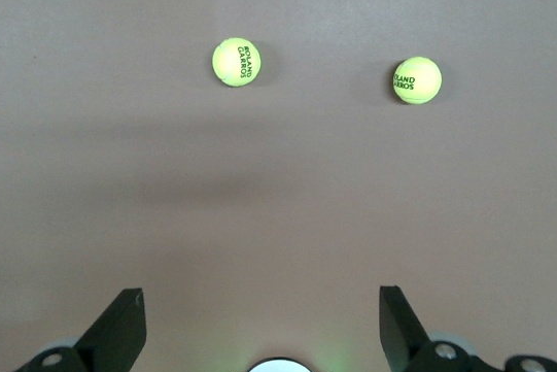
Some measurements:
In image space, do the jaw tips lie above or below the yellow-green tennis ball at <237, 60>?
below

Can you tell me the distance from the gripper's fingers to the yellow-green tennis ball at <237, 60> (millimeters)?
439

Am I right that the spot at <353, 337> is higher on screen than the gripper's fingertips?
no

